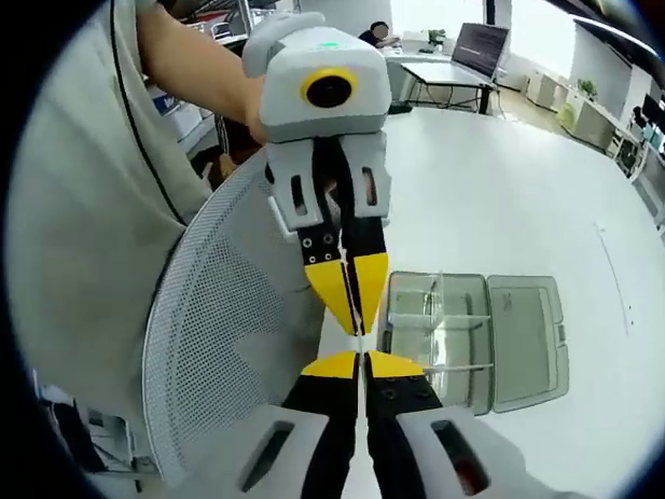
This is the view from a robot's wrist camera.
the point at x=520, y=397 depth from viewpoint - 0.146 m.
the divider @ x=458, y=321 depth value - 0.217 m.
sensor-to-point at x=383, y=348 distance - 0.246 m.
